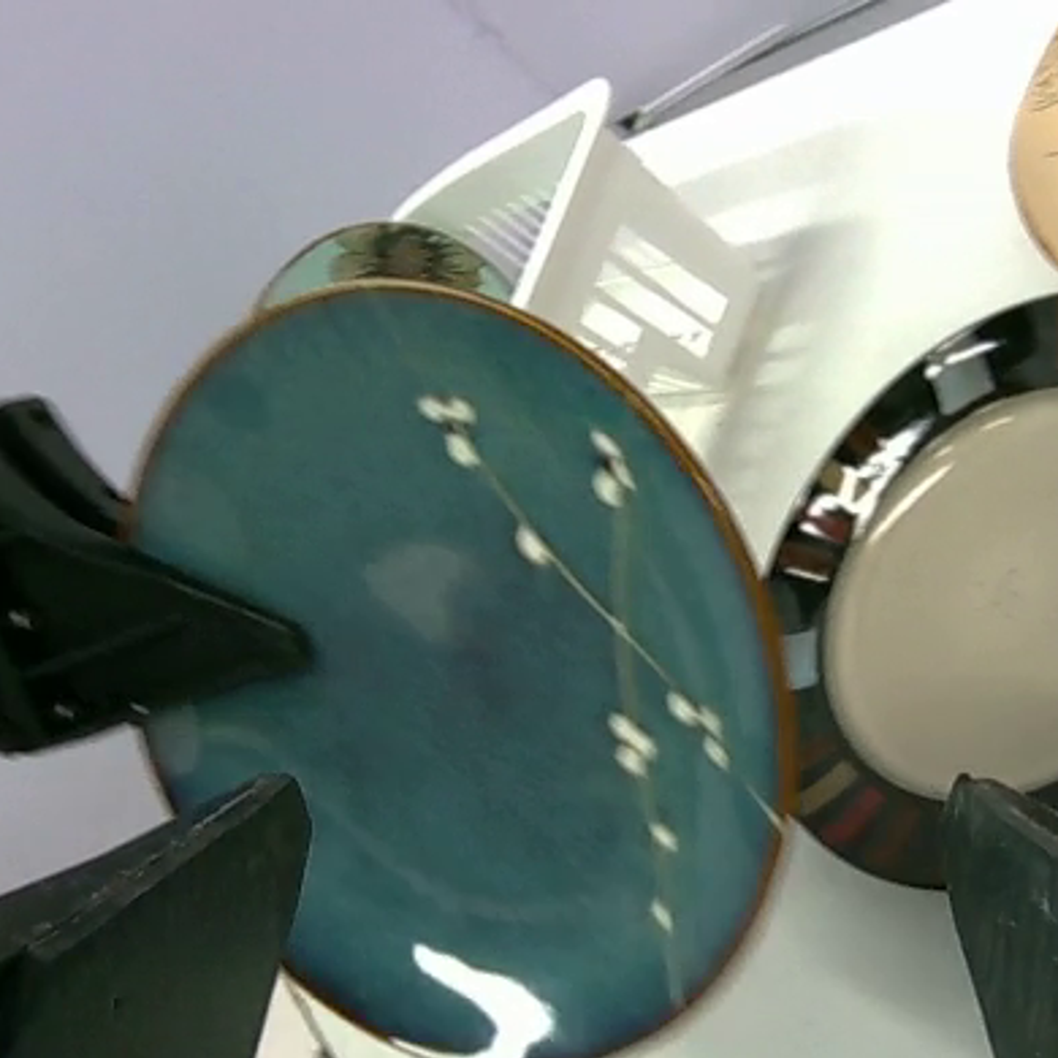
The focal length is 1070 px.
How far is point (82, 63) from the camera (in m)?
0.705
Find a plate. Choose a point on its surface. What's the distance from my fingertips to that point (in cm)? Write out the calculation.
Where the fingertips would meet: at (617, 796), depth ≈ 14.9 cm
Plate: at (538, 731), depth ≈ 26.9 cm
Ahead = object depth - fingertip depth = 26.9 - 14.9 = 12.0 cm
Right of the fingertips ≈ -2.0 cm
Down from the fingertips ≈ 0.0 cm
Total distance = √(ahead² + right² + down²) = √(12.0² + (-2.0)² + 0.0²) = 12.2 cm
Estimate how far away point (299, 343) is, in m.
0.269
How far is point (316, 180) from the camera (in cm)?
79.3
